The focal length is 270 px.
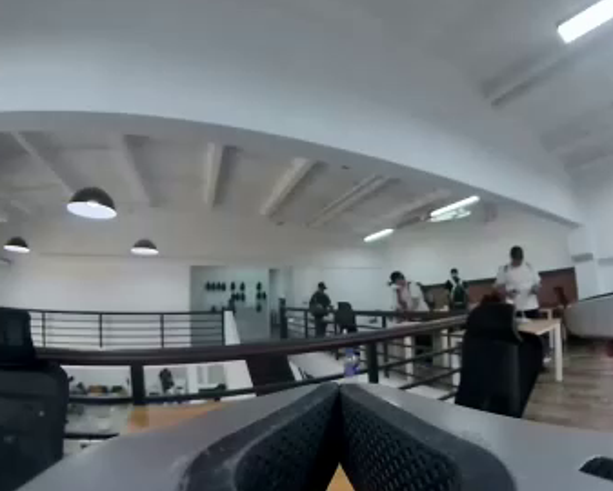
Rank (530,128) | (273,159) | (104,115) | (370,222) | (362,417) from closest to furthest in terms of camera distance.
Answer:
(362,417) → (104,115) → (530,128) → (273,159) → (370,222)

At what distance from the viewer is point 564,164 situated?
3.620m

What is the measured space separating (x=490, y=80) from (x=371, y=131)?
2.131m

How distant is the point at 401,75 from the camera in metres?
2.169

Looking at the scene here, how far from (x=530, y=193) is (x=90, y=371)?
310.16 inches

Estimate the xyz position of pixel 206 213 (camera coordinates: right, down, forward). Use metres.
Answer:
(-2.341, -0.744, 6.282)

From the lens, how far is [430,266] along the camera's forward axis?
19.036 ft

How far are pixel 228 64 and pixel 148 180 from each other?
4411mm

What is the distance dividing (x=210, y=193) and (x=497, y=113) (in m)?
5.229

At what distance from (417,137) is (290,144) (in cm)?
112.1

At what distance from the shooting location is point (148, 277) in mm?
5748

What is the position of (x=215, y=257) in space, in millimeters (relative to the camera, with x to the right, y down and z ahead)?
(-2107, 271, 6259)

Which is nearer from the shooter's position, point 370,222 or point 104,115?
point 104,115

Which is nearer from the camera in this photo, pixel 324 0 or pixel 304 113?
pixel 304 113

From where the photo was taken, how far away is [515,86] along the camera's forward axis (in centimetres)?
233.8

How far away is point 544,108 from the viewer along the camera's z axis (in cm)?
260.7

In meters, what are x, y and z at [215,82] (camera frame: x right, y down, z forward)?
(-0.552, -0.965, 1.477)

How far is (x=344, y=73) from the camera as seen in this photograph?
6.234 ft

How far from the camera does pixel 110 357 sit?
107.7 cm

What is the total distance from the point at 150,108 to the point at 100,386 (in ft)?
18.648

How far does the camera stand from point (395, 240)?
6.549 meters

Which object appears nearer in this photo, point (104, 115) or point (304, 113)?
point (104, 115)

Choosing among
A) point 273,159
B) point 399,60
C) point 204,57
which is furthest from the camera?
point 273,159
